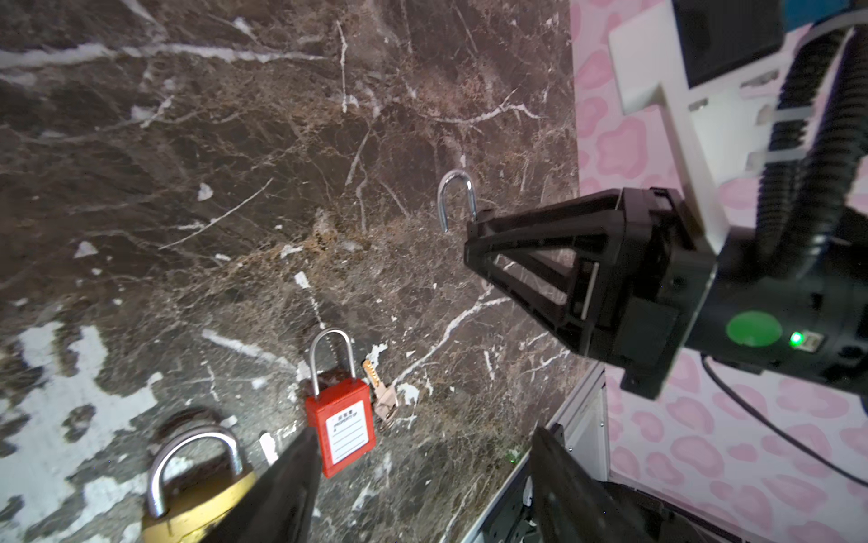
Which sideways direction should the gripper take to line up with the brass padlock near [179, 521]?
left
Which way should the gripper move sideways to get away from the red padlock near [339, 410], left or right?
right
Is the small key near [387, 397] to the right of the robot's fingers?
no
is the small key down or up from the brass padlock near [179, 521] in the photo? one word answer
up
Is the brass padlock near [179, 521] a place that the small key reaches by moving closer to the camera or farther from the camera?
closer
